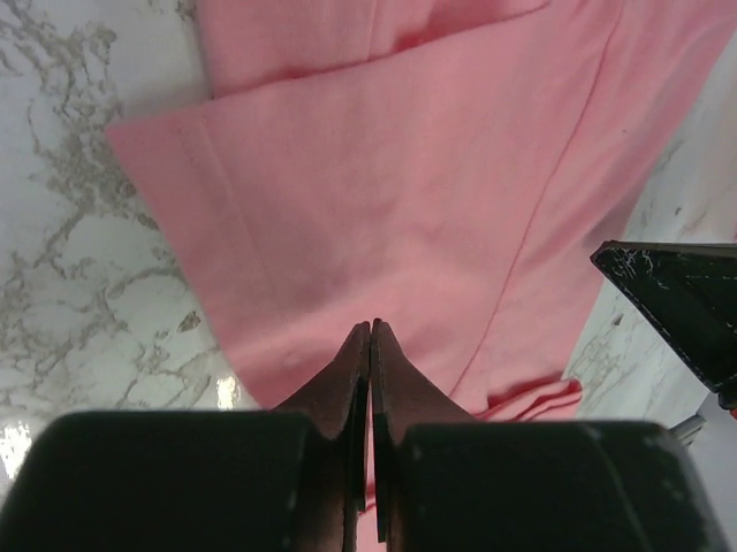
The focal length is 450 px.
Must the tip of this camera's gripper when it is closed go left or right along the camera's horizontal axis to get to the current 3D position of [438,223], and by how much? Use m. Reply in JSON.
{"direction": "right", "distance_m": 0.026}

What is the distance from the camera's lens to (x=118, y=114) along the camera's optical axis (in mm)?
110

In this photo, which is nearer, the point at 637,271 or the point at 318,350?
the point at 318,350

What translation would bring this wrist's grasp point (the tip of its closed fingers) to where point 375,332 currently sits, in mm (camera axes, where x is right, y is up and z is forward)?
(2, 2, -16)

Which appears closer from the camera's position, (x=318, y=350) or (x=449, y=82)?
(x=449, y=82)

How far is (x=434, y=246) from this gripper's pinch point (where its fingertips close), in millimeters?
52

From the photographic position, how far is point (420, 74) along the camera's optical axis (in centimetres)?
14.5

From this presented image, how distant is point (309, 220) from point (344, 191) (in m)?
0.015

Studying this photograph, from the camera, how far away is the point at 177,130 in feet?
0.389

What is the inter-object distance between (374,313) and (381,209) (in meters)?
0.044

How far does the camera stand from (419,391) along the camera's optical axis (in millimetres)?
89

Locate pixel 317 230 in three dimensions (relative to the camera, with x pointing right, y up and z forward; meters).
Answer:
(-0.019, 0.016, 0.152)

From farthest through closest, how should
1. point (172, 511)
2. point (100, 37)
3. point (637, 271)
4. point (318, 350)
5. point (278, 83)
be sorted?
point (637, 271) → point (318, 350) → point (278, 83) → point (100, 37) → point (172, 511)

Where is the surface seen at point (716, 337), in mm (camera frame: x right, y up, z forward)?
(157, -27, 205)

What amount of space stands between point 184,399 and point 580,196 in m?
0.196

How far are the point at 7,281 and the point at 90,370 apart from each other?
0.037 m

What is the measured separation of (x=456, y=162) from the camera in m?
0.170

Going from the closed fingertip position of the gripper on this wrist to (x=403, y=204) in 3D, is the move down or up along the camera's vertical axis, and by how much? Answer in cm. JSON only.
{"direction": "up", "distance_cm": 4.5}

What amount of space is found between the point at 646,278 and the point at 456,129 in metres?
0.127

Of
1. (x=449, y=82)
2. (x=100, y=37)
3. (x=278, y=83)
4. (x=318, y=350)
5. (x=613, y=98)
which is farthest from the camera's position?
(x=613, y=98)

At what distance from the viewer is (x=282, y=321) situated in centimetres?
16.1

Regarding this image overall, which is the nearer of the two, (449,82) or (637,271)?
(449,82)

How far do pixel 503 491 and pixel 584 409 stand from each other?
1.307 ft

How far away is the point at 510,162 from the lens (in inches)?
7.27

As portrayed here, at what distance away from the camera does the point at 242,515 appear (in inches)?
1.16

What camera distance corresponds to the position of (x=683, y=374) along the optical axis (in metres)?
0.489

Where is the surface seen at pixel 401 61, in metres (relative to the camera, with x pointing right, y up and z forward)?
(0.008, 0.068, 0.140)
